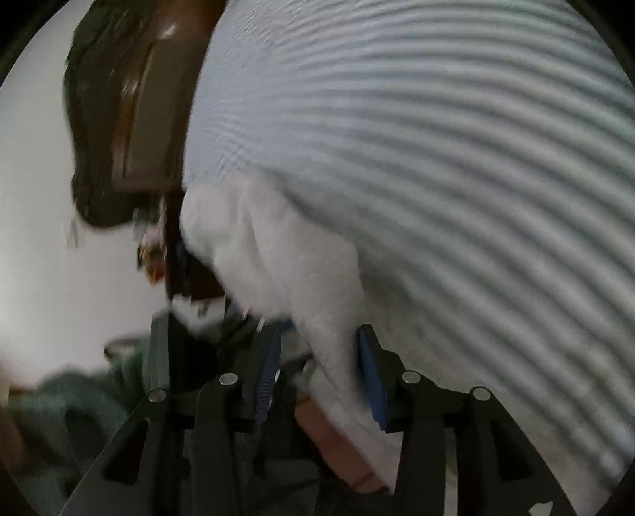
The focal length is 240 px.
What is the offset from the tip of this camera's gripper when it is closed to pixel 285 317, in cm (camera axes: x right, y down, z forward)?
(-2.7, 0.5, 7.9)

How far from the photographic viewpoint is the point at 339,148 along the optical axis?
0.498 ft

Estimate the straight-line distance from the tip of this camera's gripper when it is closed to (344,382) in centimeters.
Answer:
2.9

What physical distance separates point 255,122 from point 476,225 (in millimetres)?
272

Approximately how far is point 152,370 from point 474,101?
26.8cm

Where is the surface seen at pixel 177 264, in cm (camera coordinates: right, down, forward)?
(-64.0, -2.2, 101.2)

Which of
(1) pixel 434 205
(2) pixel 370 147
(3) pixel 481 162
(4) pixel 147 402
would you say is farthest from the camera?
(2) pixel 370 147

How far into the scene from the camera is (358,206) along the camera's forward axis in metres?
0.15

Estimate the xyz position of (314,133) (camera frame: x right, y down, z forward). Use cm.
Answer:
(0.0, -10.6, 17.1)

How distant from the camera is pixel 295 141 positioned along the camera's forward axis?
0.628ft

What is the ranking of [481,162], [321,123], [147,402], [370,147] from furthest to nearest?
[321,123], [370,147], [481,162], [147,402]

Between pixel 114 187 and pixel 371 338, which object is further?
pixel 114 187

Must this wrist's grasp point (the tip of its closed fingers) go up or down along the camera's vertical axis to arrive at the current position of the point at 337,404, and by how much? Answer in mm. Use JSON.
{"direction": "down", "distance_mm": 80}

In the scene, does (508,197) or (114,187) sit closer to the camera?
(508,197)

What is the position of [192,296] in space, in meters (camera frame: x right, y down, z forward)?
(-0.589, 0.128, 1.064)

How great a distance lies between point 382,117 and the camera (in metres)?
0.12

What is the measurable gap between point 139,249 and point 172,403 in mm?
1405

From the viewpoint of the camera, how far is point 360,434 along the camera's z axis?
6.70 inches

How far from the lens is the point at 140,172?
34.27 inches

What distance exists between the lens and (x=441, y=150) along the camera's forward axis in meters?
0.10

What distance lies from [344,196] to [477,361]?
0.13m

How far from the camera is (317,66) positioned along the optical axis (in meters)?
0.16

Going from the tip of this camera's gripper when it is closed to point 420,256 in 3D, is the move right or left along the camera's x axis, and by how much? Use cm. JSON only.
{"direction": "right", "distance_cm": 5.3}

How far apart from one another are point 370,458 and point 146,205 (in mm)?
1395

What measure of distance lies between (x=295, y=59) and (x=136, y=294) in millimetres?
1597

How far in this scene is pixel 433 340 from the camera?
116 millimetres

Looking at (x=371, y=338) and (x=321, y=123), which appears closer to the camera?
(x=371, y=338)
